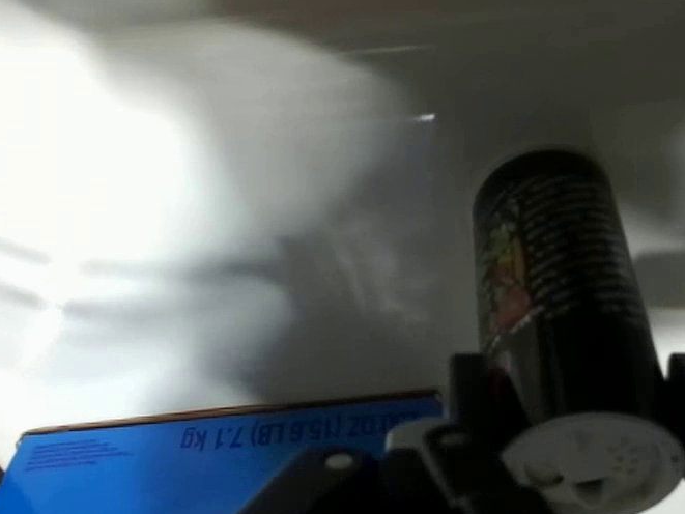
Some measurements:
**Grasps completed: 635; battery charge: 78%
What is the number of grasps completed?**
The number of grasps completed is 635.

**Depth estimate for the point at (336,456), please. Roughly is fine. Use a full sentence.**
The camera sees the point at (336,456) at a depth of 117 millimeters.

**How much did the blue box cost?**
The photo doesn't show what the blue box cost.

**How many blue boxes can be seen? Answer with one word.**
One

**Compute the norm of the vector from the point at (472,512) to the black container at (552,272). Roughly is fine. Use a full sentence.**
The direct distance between the point at (472,512) and the black container at (552,272) works out to 85 millimeters.

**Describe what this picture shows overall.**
Dark gripper parts are at the bottom right, next to a dark cylindrical container with a pale lid and a colorful picture on its label. A blue box with upside-down printing sits at the bottom left. The surface behind them is pale and shiny, with a bright glare on the left and shadows across it.

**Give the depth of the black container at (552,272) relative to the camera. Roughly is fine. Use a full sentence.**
The picture puts the black container at (552,272) at a depth of 168 millimeters.

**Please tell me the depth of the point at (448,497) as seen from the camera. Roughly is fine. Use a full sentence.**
The point at (448,497) has a depth from the camera of 105 millimeters.

